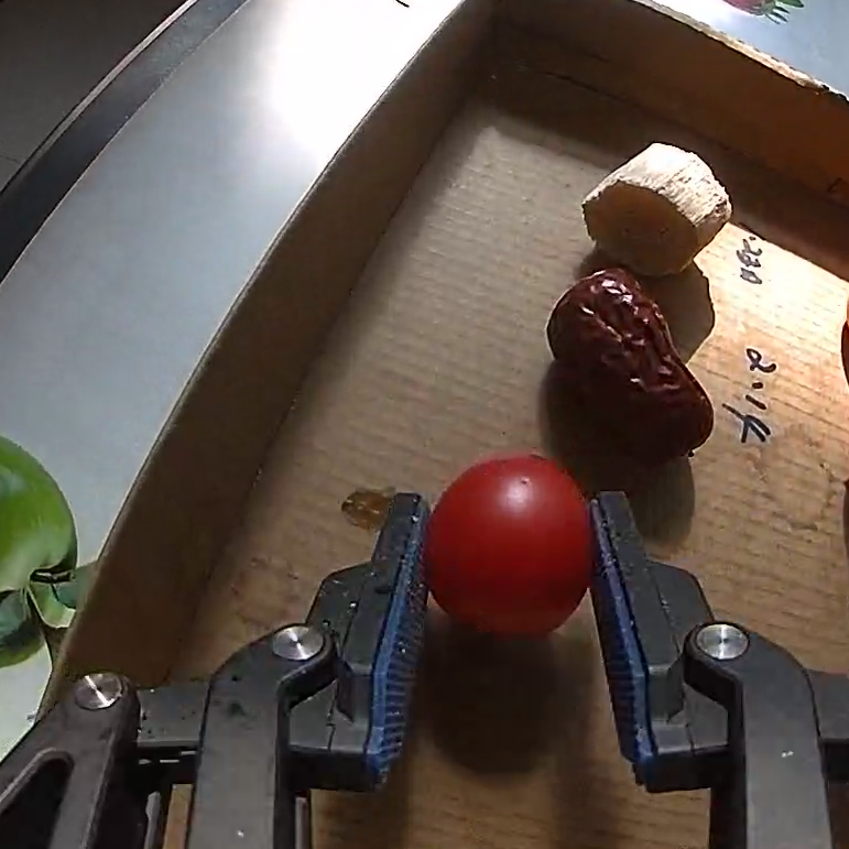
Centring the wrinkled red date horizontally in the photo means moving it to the left.
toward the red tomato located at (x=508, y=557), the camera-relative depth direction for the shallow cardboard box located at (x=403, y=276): closer
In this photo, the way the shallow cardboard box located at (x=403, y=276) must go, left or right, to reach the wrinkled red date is right.
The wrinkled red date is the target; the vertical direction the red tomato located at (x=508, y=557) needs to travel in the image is up.
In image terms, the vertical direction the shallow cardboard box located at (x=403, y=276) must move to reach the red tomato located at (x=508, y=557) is down.
